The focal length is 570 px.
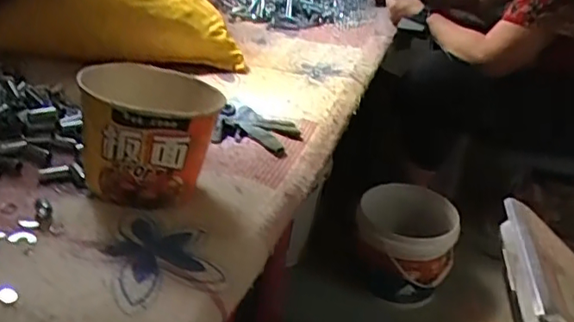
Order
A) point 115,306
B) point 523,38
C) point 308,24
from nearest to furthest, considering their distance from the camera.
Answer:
1. point 115,306
2. point 523,38
3. point 308,24

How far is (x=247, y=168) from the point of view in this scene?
2.179 feet

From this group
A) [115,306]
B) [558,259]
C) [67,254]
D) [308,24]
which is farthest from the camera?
[308,24]

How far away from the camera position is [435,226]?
3.843 ft

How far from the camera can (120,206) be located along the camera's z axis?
1.818ft

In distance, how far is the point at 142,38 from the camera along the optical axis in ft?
3.111

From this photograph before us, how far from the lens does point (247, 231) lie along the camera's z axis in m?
0.558

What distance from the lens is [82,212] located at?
0.538m

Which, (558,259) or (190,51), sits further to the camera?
(190,51)

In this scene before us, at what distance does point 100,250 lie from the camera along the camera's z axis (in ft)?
1.586

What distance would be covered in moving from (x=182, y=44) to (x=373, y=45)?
40.5 cm

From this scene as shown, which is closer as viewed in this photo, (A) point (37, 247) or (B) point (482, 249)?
(A) point (37, 247)

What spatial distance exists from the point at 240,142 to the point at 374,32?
588 mm

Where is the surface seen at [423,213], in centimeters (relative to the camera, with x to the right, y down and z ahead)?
(28.2, 11.0, 117.7)

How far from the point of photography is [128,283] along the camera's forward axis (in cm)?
44.3

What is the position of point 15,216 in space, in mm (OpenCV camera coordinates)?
(-246, 50, 516)

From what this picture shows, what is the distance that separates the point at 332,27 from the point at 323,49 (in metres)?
0.185

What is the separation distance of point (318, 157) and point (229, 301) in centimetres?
30.6

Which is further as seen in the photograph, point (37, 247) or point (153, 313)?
point (37, 247)

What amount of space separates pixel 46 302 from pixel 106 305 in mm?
41

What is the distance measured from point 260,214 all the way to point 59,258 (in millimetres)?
202

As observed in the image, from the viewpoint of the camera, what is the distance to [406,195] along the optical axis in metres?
1.224

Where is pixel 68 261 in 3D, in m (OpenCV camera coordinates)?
(-0.176, 0.081, 0.460)
